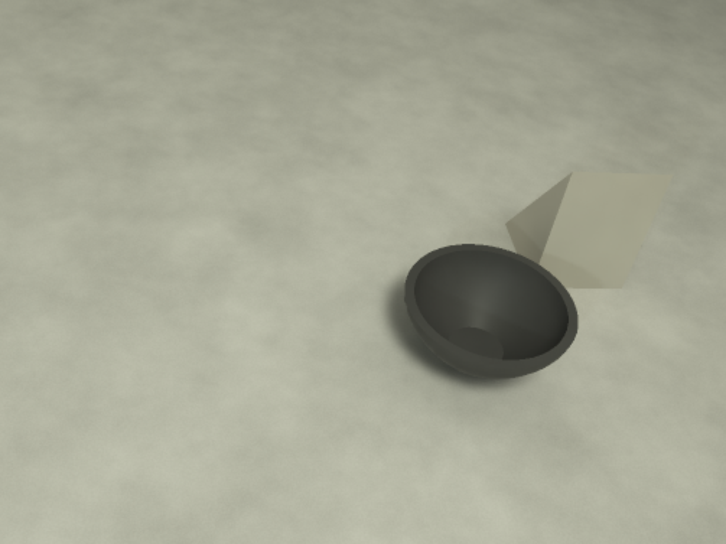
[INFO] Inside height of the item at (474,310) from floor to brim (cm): 3.4 cm
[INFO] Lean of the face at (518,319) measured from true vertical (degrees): 43 deg
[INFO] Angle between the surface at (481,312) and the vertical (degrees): 46 deg
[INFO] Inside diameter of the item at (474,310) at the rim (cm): 7.7 cm
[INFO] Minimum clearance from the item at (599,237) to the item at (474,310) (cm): 2.2 cm
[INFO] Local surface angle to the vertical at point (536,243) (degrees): 0 deg
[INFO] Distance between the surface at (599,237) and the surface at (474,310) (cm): 8.2 cm
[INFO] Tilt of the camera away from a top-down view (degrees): 48 deg
